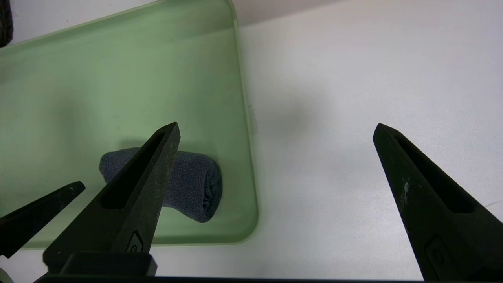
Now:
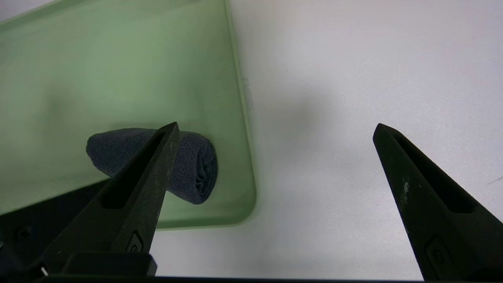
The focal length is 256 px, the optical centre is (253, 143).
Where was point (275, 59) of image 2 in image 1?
[278, 87]
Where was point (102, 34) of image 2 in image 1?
[116, 59]
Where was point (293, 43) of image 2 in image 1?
[295, 73]
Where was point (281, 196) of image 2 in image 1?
[282, 215]
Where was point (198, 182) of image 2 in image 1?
[204, 202]
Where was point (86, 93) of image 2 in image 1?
[98, 114]
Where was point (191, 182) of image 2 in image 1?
[199, 202]
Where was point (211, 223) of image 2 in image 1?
[215, 240]
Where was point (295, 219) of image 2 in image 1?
[296, 238]
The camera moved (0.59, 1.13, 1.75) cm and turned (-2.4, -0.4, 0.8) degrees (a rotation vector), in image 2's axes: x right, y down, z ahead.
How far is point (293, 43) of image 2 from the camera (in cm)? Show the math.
Match in image 1: (295, 73)
Lens distortion: small
With the camera's turn undone = (295, 73) rotated by (2.4, 0.4, -0.8) degrees = (296, 61)
Disparity in y = 61 - 43 = 18 px
Pixels from centre = 61 - 143 = -82 px
Depth = (focal length * move down - pixels from centre * move ahead) / disparity = (256 * 1.13 - (-82) * 1.75) / 18 = (289.28 - (-143.5)) / 18 = 432.78 / 18 = 24.0 cm
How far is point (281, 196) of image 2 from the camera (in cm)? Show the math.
Match in image 1: (282, 215)
Lens distortion: small
With the camera's turn undone = (282, 215) rotated by (2.4, 0.4, -0.8) degrees = (284, 203)
Disparity in y = 203 - 196 = 7 px, too small to triangulate
Depth ~ 24.8 cm
